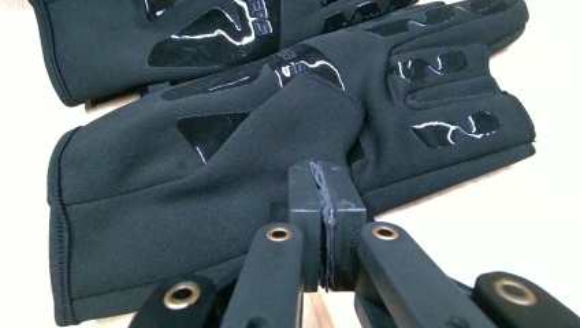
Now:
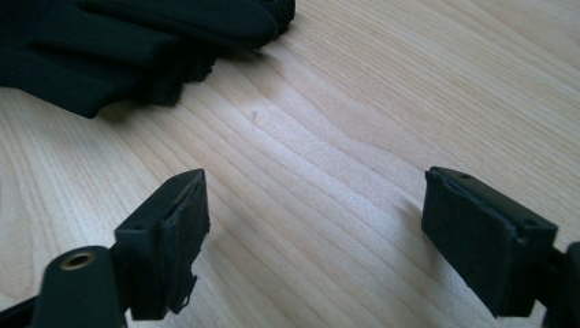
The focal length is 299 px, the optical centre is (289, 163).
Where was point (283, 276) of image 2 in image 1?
out of view
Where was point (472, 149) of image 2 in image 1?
out of view
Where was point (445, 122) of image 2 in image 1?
out of view
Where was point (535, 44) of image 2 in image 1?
out of view
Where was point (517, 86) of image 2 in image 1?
out of view
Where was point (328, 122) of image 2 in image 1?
out of view
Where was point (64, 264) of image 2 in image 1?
on the gripper
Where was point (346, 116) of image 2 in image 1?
out of view
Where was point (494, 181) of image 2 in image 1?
out of view
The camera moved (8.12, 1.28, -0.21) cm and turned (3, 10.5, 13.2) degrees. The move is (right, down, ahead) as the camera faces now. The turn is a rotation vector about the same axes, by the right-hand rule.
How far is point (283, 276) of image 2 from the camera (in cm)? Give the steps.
Match in image 1: out of view, so can't triangulate
Depth ≈ 10.1 cm
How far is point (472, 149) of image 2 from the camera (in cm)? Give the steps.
Match in image 1: out of view, so can't triangulate
Depth ≈ 12.0 cm
